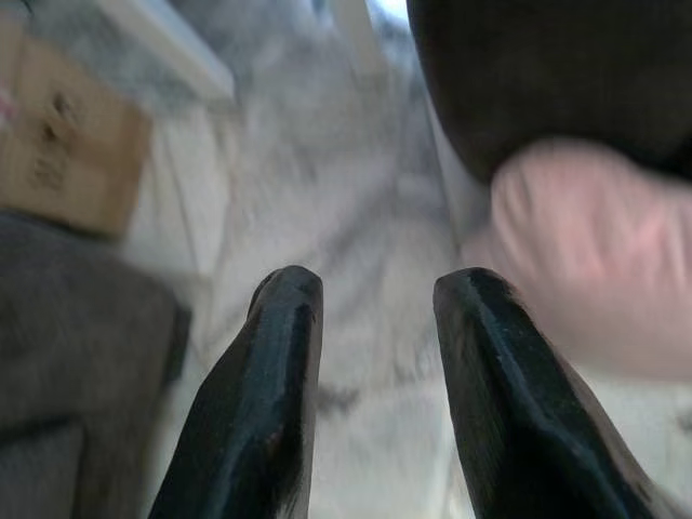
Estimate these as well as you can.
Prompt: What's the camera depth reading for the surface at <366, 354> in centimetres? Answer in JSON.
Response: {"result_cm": 67.7}

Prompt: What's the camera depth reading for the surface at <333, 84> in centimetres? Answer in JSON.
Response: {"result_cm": 78.7}

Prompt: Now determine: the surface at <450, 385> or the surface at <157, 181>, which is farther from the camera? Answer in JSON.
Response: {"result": "surface at <157, 181>"}

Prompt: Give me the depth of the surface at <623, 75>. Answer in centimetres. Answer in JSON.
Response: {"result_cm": 28.7}

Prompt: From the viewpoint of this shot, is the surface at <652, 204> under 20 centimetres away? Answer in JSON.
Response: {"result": false}

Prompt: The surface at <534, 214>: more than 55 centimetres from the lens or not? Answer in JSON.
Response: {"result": false}

